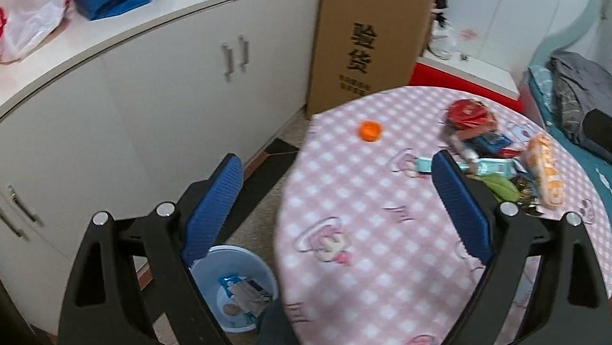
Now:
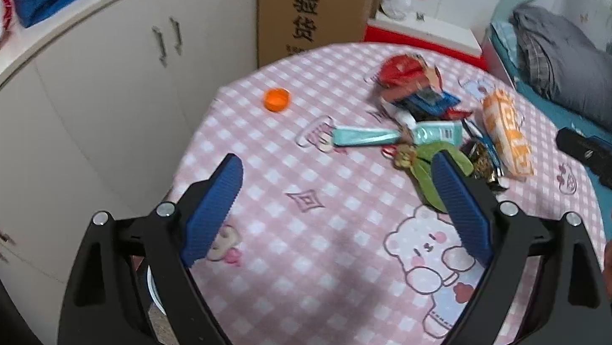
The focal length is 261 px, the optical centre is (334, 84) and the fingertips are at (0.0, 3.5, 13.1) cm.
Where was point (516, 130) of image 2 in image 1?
[552, 168]
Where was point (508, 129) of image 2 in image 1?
[546, 167]
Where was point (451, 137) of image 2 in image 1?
[503, 171]
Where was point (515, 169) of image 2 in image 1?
[549, 199]
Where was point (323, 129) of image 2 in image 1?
[408, 159]
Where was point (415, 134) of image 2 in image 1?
[478, 167]
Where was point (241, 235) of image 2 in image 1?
[350, 240]
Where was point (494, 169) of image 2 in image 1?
[533, 198]
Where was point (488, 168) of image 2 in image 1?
[529, 196]
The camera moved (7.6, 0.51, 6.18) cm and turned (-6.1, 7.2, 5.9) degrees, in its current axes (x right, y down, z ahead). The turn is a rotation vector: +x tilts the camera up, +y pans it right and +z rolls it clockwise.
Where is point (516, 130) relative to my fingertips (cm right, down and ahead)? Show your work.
Match in image 1: (552, 168)
Lens distortion: too large to triangulate
Depth by eye ≈ 25.7 cm
Right of the camera ≈ 22.1 cm
Down from the camera ≈ 5.6 cm
Offset = (right, down, depth) − fingertips = (22.1, 5.6, 25.7) − (0.0, 3.5, 13.1) = (22.1, 2.1, 12.6) cm
Between the fingers? no
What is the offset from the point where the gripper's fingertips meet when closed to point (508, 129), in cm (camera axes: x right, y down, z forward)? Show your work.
Match in image 1: (546, 167)
Lens distortion: too large to triangulate
Depth by eye ≈ 25.9 cm
Right of the camera ≈ 21.0 cm
Down from the camera ≈ 5.4 cm
Offset = (right, down, depth) − fingertips = (21.0, 5.4, 25.9) − (0.0, 3.5, 13.1) = (21.0, 1.9, 12.8) cm
Between the fingers? no
